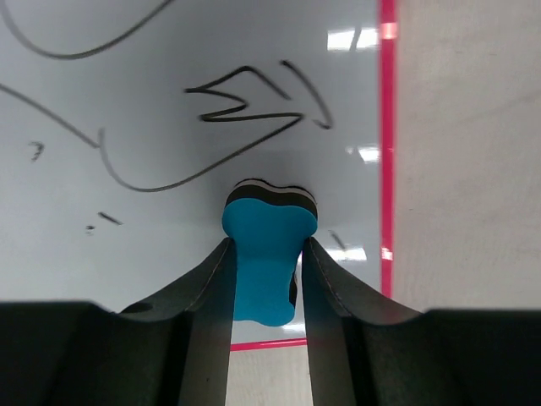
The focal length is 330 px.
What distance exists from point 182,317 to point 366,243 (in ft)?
0.401

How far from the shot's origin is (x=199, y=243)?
16.7 cm

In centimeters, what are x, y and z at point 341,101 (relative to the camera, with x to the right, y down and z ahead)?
(2.8, -4.2, 13.1)

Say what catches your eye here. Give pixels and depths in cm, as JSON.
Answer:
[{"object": "blue eraser", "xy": [268, 254], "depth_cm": 14.1}, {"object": "zigzag", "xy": [244, 103], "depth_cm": 13.4}]

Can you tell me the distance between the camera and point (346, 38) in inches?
4.77

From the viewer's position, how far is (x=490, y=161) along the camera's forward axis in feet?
0.466

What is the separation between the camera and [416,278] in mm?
177

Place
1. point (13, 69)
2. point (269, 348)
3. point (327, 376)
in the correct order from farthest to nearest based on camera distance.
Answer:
point (269, 348), point (13, 69), point (327, 376)

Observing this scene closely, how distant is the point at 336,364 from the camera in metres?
0.069

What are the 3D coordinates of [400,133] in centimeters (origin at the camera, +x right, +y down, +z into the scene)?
(5.4, -3.1, 13.7)

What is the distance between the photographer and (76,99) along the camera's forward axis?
134mm

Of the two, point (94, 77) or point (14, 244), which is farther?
point (14, 244)

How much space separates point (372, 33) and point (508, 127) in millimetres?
70

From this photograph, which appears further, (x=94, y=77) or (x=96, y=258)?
(x=96, y=258)

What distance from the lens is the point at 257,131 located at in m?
0.139

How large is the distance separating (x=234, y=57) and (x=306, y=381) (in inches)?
8.33

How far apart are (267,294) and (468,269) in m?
0.110

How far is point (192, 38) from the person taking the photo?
0.123 m
